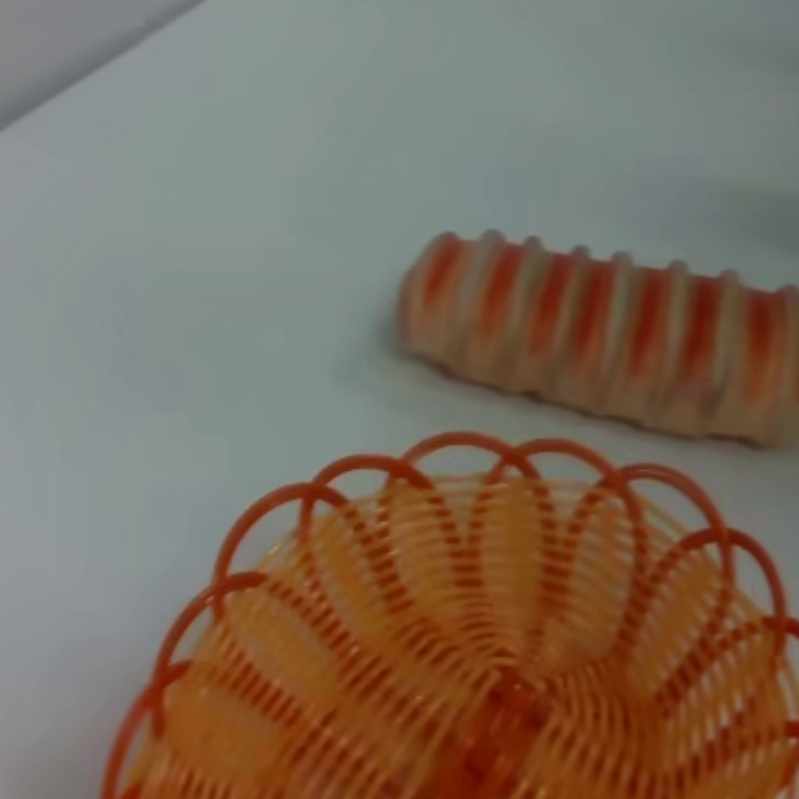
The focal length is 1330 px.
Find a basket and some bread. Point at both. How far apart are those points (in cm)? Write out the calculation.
Basket: pixel (481, 741), depth ≈ 31.2 cm
Bread: pixel (621, 335), depth ≈ 40.5 cm
Gap in the image plane ≈ 11.6 cm
Depth gap = 40.5 − 31.2 = 9.3 cm
Total distance = √(gap in the image plane² + depth gap²) = √(11.6² + 9.3²) = 14.9 cm
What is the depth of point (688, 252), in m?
0.503
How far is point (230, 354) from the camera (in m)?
0.441
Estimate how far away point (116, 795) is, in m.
0.263
